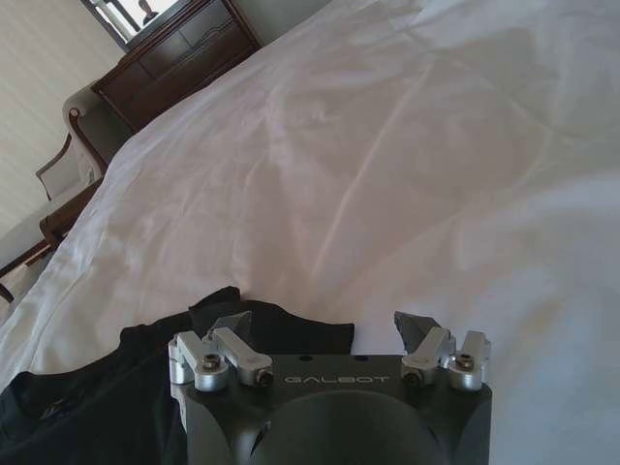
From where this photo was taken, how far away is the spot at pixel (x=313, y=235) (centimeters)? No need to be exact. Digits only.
37
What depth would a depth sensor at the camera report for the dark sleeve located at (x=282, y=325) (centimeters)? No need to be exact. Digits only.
29
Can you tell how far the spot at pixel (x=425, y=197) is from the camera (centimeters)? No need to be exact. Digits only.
32
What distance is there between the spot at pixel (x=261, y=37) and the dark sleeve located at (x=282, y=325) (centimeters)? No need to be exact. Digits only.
321
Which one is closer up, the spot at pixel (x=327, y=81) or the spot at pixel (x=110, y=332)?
spot at pixel (x=110, y=332)
